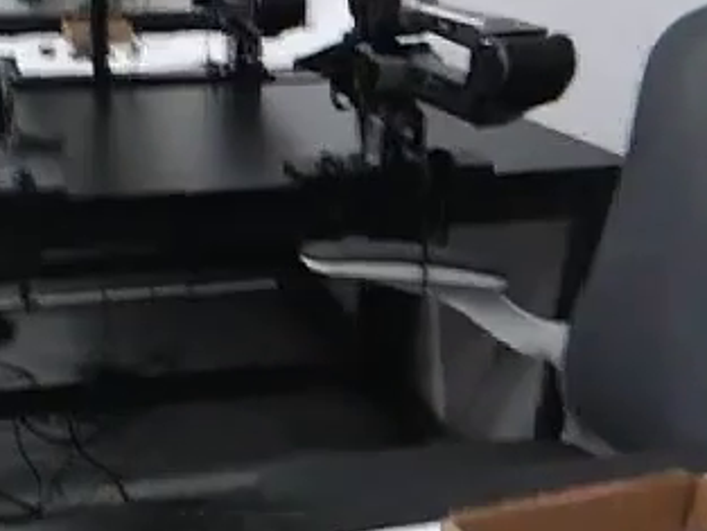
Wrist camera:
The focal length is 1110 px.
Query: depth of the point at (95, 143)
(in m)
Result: The camera is 1.46 meters from the point at (95, 143).
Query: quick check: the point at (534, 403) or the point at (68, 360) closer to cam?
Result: That would be the point at (534, 403).
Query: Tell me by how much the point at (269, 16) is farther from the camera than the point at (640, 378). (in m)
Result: Close to 0.72 meters.
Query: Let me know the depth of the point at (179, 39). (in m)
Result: Somewhere near 2.22 meters.
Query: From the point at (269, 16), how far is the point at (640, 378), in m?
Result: Estimated: 1.00 meters.
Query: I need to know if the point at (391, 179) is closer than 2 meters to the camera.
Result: Yes
